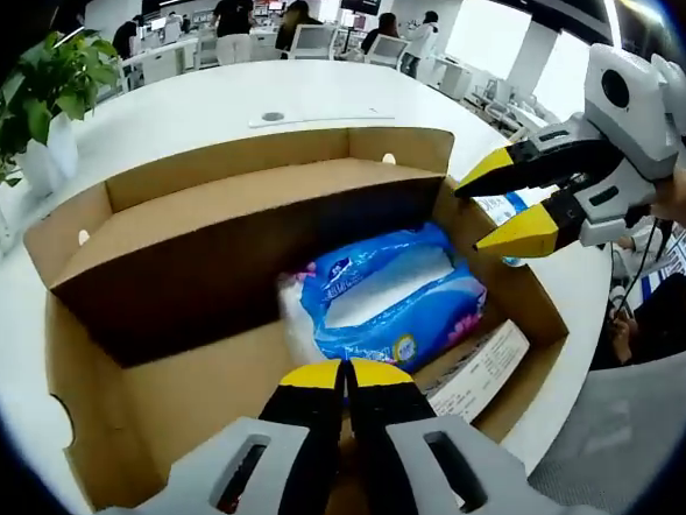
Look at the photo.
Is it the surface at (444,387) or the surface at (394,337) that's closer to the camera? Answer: the surface at (444,387)
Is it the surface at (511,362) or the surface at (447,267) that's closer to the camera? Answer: the surface at (511,362)
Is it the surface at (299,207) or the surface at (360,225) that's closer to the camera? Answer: the surface at (299,207)
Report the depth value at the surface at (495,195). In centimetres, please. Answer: 14.4 centimetres
